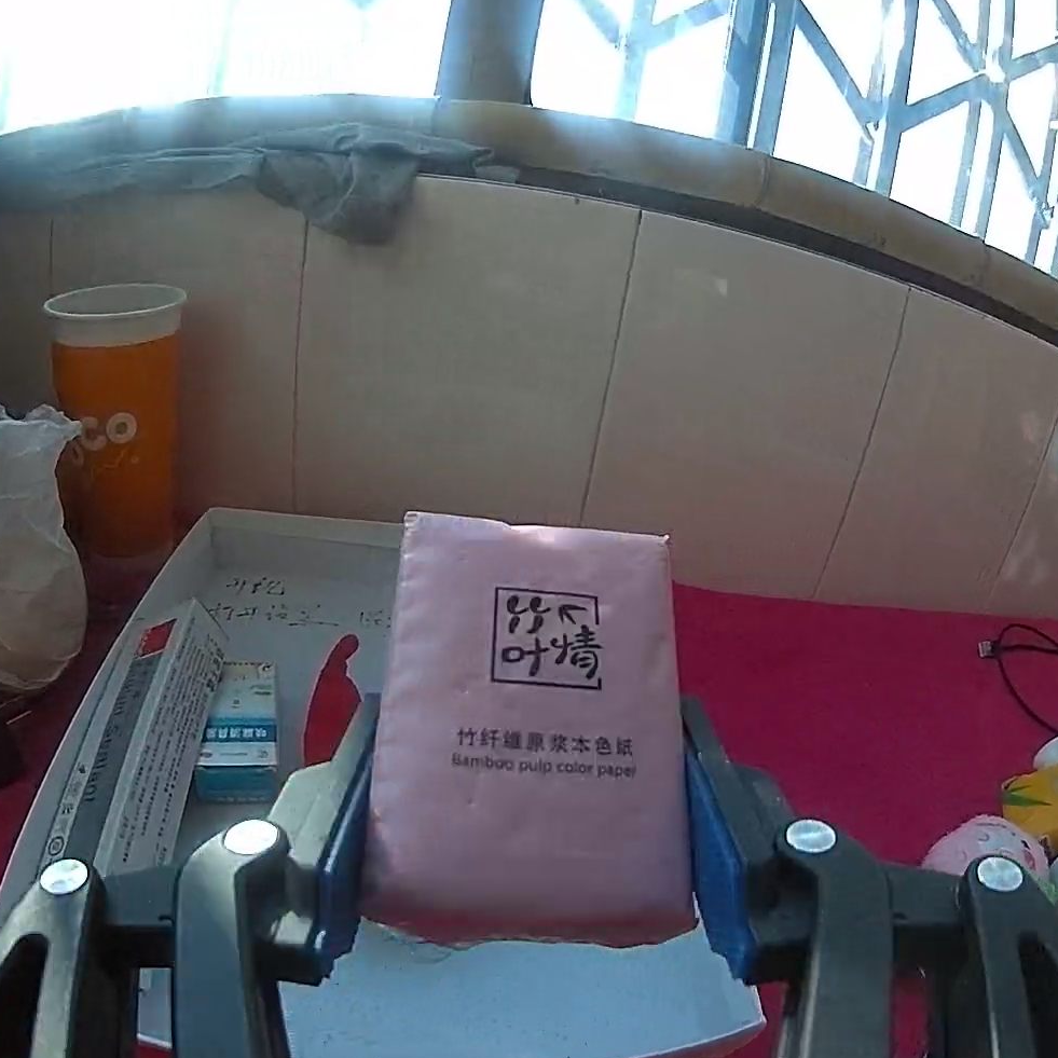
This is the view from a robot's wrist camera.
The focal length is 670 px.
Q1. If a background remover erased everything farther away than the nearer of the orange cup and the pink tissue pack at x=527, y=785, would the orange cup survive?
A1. No

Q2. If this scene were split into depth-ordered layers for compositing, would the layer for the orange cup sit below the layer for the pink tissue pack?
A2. Yes

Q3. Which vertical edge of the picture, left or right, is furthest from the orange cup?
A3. Right

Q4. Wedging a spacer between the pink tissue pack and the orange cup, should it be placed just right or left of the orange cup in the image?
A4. Right

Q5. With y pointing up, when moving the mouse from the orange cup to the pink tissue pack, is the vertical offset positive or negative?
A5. Negative

